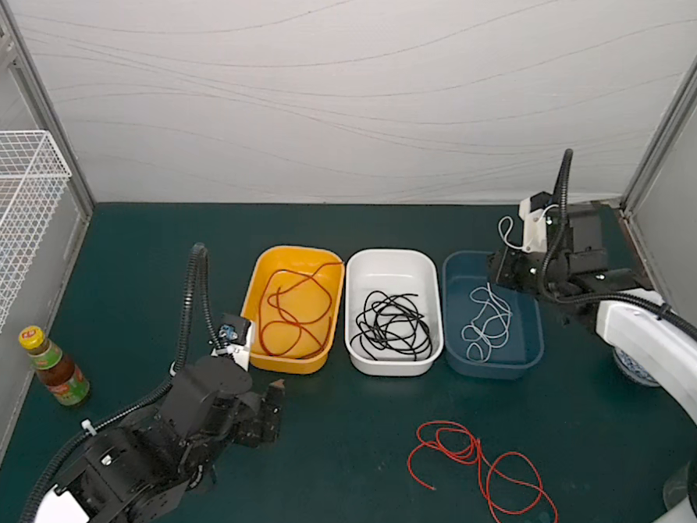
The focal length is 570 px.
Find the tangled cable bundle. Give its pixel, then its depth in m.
(510, 485), 0.858 m
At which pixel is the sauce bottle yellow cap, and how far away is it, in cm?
(58, 372), 85.3 cm
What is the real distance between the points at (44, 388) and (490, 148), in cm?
90.6
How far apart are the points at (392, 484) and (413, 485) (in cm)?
3.1
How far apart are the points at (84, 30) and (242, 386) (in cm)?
73.4
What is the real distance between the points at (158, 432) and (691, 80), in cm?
106.0
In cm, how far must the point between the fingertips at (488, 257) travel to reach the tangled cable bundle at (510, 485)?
34.9
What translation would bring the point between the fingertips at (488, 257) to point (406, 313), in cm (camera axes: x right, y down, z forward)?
-11.6, 10.4, 14.2
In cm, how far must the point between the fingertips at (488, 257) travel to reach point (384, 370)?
26.2
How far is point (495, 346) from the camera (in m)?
1.005
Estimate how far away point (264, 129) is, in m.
1.113
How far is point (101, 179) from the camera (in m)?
1.198
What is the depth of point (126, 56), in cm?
99.7
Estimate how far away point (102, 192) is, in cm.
122.3
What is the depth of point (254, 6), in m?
0.921
